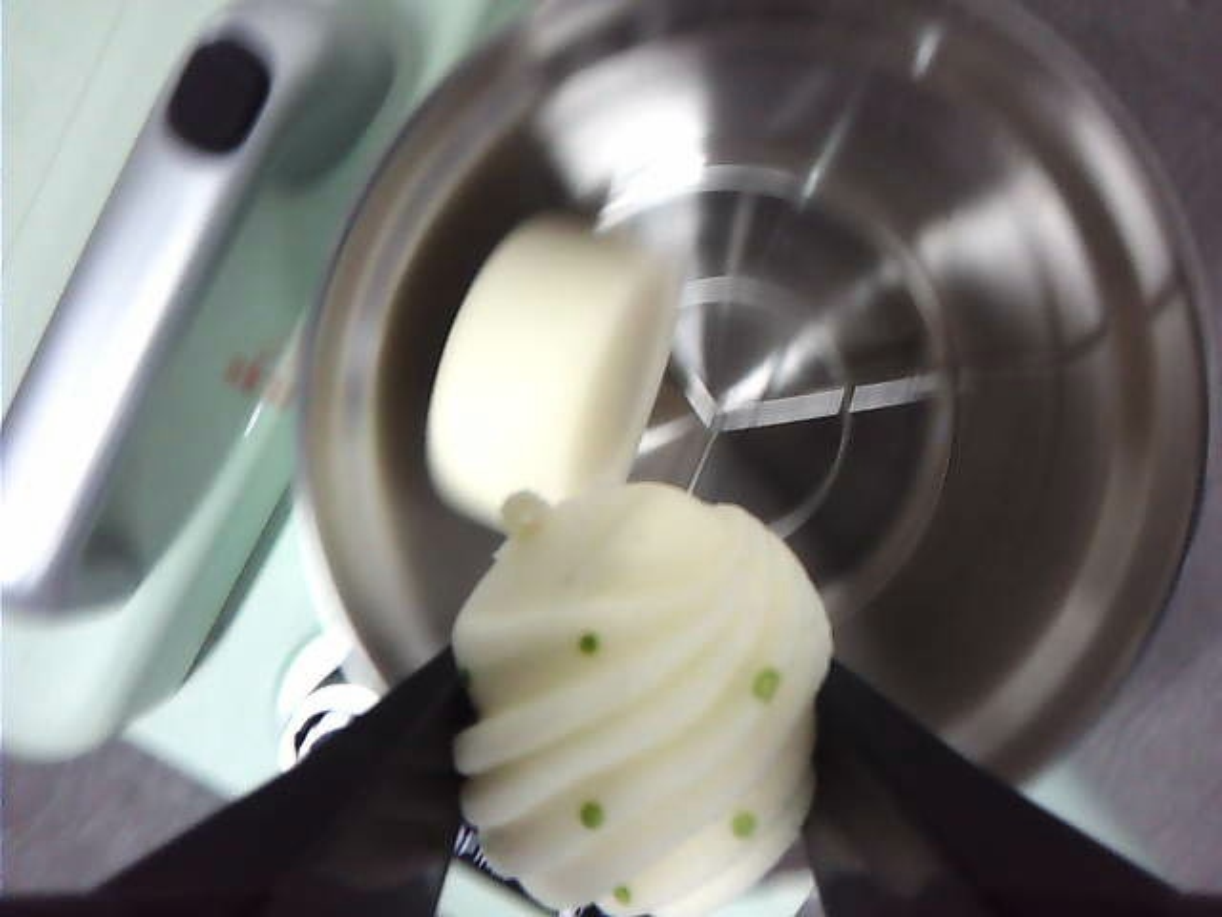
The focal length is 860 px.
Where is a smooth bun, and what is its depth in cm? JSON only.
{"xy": [548, 362], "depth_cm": 15.7}
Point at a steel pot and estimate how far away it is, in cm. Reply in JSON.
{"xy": [1070, 251], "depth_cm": 16.4}
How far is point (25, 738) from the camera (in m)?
0.214
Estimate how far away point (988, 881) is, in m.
0.067
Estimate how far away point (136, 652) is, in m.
0.212
